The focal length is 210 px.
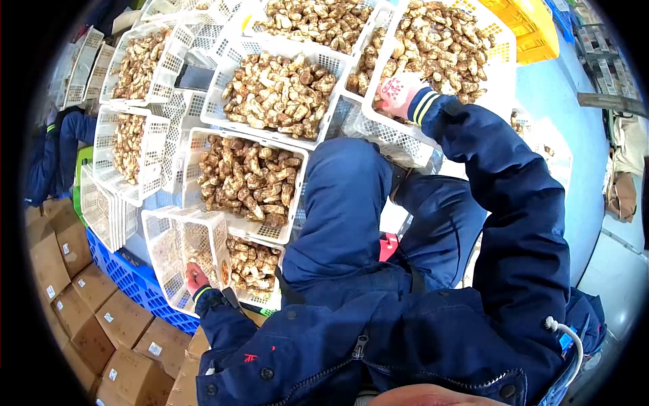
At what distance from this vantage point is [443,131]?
0.913 feet

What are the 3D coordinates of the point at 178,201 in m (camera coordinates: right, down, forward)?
(-0.784, -0.006, 0.790)

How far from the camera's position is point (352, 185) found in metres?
0.348

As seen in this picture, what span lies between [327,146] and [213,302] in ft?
1.519

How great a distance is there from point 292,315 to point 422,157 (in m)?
0.654

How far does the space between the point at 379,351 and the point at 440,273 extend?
32.2 centimetres

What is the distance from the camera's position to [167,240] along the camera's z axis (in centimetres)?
62.5

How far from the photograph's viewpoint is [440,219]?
1.424 ft

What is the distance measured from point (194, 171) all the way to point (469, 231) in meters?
0.908

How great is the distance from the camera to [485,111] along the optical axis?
0.218 m

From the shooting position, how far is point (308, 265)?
1.383 ft

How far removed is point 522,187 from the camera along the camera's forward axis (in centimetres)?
18.1

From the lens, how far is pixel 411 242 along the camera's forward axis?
1.588 ft

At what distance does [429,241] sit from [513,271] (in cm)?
27.9

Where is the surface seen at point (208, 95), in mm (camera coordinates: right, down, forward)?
(-472, -386, 562)

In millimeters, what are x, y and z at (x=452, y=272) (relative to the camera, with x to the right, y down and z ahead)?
(265, 163, 419)

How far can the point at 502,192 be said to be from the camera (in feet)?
0.690
